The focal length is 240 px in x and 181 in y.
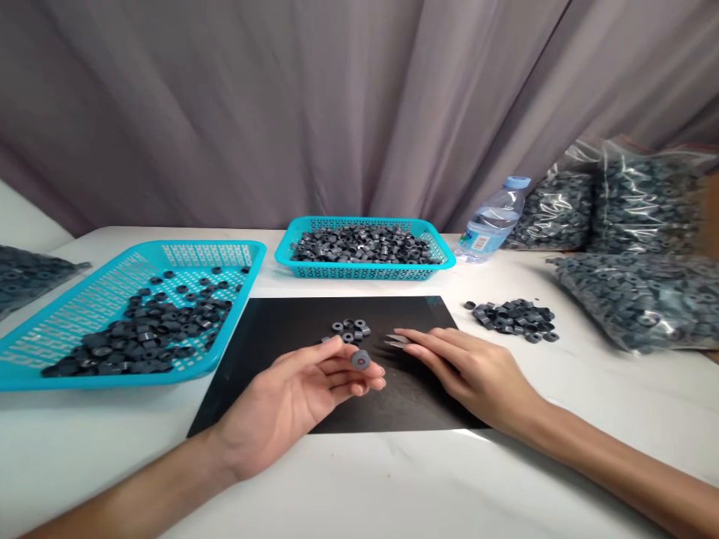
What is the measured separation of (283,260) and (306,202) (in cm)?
21.2

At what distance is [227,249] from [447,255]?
0.363m

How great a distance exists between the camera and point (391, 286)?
0.392 meters

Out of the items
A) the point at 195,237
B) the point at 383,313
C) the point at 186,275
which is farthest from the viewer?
the point at 195,237

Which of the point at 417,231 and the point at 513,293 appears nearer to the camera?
the point at 513,293

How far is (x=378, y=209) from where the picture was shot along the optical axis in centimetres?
51.2

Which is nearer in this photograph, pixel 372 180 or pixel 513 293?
pixel 513 293

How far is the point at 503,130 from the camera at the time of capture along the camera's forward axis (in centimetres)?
39.8

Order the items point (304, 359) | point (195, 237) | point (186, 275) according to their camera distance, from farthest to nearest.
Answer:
point (195, 237) > point (186, 275) > point (304, 359)

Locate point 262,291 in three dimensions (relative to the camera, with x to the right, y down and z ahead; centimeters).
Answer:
(-15.1, 4.6, 36.4)

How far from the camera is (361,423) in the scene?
8.79 inches

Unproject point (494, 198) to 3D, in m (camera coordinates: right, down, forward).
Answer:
(0.215, -0.152, 0.395)

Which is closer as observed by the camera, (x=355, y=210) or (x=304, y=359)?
(x=304, y=359)

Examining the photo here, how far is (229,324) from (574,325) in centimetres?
45.4

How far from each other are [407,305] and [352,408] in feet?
0.616

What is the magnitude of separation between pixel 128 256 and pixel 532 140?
0.682 meters

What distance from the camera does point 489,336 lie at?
0.320 metres

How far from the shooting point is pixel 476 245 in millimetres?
436

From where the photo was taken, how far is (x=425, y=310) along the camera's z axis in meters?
0.356

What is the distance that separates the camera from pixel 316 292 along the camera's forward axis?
14.62 inches

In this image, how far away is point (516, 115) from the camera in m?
0.377

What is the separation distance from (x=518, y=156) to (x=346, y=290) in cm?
42.9

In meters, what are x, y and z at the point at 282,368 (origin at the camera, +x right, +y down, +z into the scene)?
(-0.055, 0.093, 0.166)
